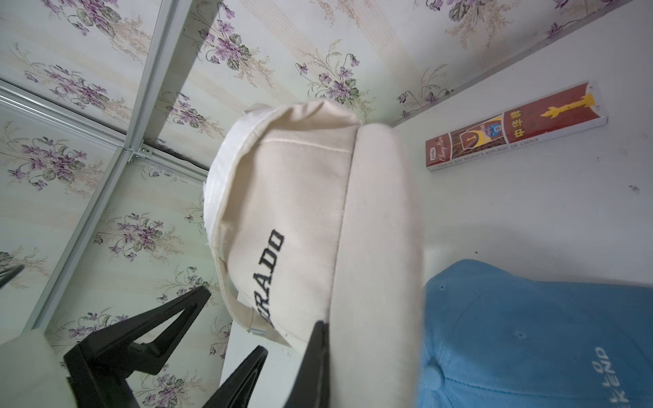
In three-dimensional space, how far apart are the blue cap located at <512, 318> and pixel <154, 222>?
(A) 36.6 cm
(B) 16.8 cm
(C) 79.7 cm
(C) 79.7 cm
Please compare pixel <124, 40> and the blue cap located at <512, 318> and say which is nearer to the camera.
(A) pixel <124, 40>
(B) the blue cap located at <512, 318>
(B) the blue cap located at <512, 318>
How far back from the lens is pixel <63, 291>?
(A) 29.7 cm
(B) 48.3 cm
(B) 48.3 cm
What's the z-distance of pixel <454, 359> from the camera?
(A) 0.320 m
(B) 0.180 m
(B) 0.180 m
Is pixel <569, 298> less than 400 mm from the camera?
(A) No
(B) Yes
(B) Yes
